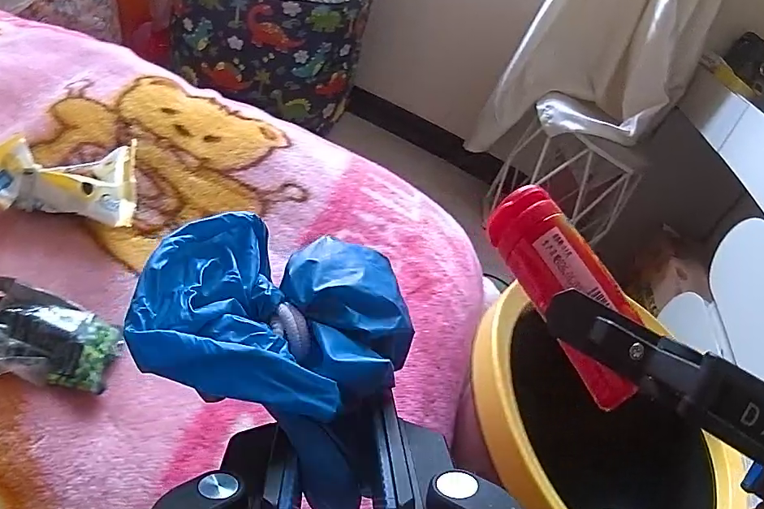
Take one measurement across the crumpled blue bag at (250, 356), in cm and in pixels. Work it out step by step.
Physical span ≈ 5.4 cm
Edges: (124, 320), (383, 394)
Apparent span = √((383 − 124)² + (394 − 320)²) = 269 px
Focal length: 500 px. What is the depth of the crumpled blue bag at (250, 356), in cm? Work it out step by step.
Distance = focal length × physical span / apparent span = 500 × 5.4 / 269 = 10.0 cm
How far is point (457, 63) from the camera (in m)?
1.392
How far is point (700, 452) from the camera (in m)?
0.323
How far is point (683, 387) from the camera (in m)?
0.112
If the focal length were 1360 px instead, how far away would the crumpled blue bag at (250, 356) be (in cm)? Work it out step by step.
Distance = focal length × physical span / apparent span = 1360 × 5.4 / 269 = 27.3 cm
